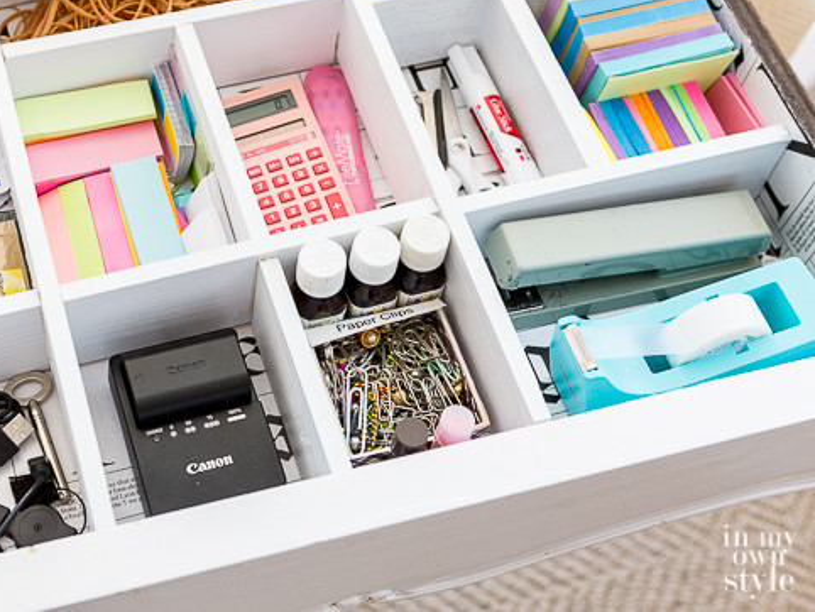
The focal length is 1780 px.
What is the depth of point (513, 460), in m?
0.83
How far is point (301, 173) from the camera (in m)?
1.00
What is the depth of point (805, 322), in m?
0.89
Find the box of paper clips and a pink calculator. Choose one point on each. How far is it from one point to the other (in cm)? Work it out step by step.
Box of paper clips: pixel (396, 381), depth ~ 94.8 cm
Pink calculator: pixel (286, 158), depth ~ 100.5 cm
Offset in the image plane ~ 13.4 cm
Depth offset = 100.5 - 94.8 = 5.7 cm
Distance = sqrt(offset in the image plane**2 + depth offset**2) = sqrt(13.4**2 + 5.7**2) = 14.6 cm
